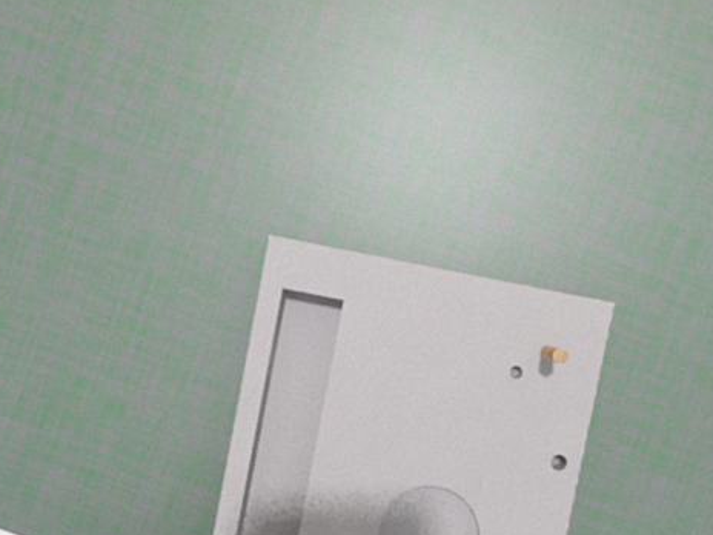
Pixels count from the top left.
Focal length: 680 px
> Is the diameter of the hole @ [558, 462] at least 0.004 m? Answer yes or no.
Yes.
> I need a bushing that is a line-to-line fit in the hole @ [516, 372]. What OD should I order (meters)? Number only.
0.005
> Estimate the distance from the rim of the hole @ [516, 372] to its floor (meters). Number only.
0.005
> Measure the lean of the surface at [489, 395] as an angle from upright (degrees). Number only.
90
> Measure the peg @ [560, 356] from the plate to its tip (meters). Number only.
0.021
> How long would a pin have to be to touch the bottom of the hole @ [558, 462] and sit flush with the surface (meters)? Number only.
0.009
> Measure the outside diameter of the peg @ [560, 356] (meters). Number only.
0.005
